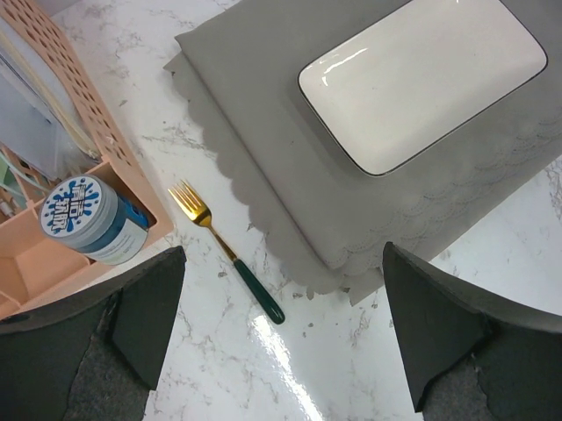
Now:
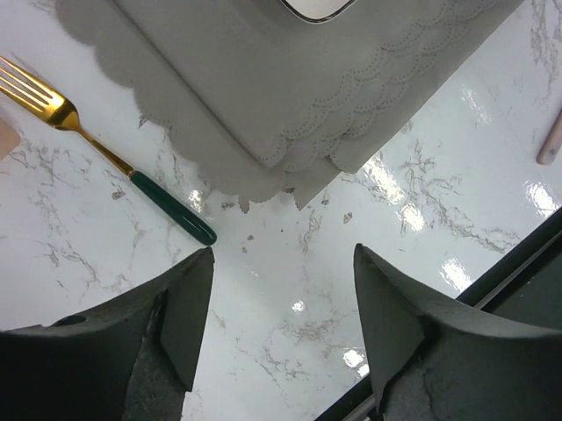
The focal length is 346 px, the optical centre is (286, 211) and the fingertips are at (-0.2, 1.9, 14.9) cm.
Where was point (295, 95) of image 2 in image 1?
[357, 221]
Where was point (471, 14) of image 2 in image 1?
[494, 179]
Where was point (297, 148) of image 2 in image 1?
[355, 259]
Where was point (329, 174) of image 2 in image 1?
[378, 282]
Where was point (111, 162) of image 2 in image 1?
[223, 250]
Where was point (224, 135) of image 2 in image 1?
[303, 242]
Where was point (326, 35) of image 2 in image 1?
[383, 185]
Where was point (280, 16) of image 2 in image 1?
[352, 171]
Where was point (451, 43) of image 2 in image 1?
[479, 197]
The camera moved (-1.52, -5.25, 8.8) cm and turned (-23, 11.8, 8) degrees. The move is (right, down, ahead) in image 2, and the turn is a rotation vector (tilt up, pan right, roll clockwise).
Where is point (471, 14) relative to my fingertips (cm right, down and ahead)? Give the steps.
Same point in image 1: (494, 179)
Lens distortion: small
Without the rotation = (494, 179) rotated by (23, -11.8, -8) degrees = (411, 10)
Shift in x = 411 - 471 = -60 px
Pixels from centre = 411 - 286 = 125 px
Depth = (focal length * move right - pixels from centre * move ahead) / shift = (346 * (-1.52) - 125 * 8.8) / (-60) = (-525.92 - 1100) / (-60) = -1625.92 / (-60) = 27.1 cm
Right of the camera: about 14.7 cm
Down from the camera: about -15.7 cm
From the fingertips = (right, down, depth) - fingertips = (14.7, -15.7, 27.1) - (-0.2, 1.9, 14.9) = (14.9, -17.6, 12.2) cm
Between the fingers? no
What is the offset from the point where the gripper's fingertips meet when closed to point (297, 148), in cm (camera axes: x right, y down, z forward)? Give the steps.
Same point in image 1: (355, 259)
Lens distortion: small
Without the rotation = (355, 259) rotated by (23, -11.8, -8) degrees = (279, 113)
Shift in y = 113 - 148 = -35 px
Pixels from centre = 113 - 211 = -98 px
Depth = (focal length * move down - pixels from centre * move ahead) / shift = (346 * (-5.25) - (-98) * 8.8) / (-35) = (-1816.5 - (-862.4)) / (-35) = -954.1 / (-35) = 27.3 cm
Right of the camera = (x - centre x) * depth / focal length = (297 - 286) * 27.3 / 346 = 0.9 cm
Down from the camera = (y - centre y) * depth / focal length = (148 - 211) * 27.3 / 346 = -5.0 cm
From the fingertips = (right, down, depth) - fingertips = (0.9, -5.0, 27.3) - (-0.2, 1.9, 14.9) = (1.1, -6.9, 12.4) cm
Between the fingers? no
